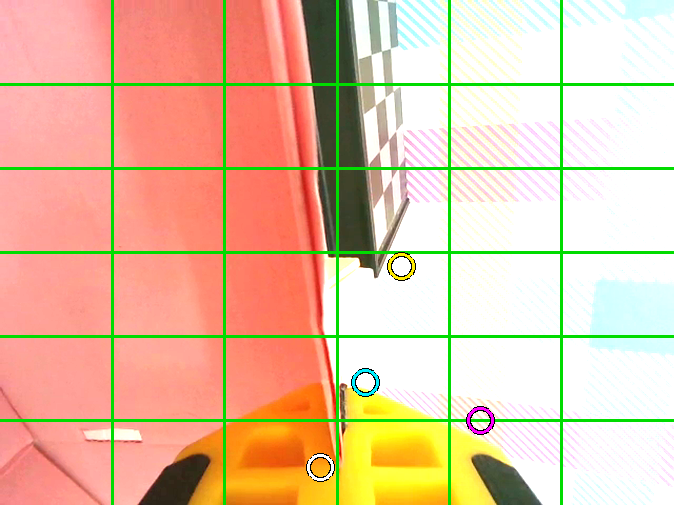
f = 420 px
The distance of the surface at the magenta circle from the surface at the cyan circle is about 18.4 cm.
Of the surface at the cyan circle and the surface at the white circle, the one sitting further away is the surface at the cyan circle.
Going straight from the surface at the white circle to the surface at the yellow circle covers 48.7 cm.
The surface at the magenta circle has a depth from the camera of 56.1 cm.
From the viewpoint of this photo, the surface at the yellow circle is 53.8 cm away.
